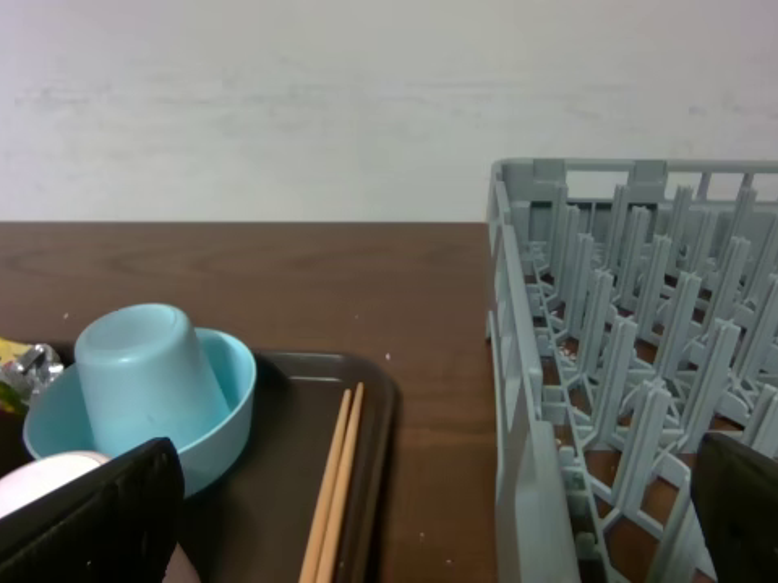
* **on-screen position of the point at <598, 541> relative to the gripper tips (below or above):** below
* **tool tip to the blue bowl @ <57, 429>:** 28 centimetres
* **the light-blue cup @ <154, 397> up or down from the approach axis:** down
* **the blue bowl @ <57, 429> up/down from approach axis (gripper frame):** down: 12 centimetres
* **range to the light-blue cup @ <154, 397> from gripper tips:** 22 centimetres
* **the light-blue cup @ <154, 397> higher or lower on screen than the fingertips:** higher
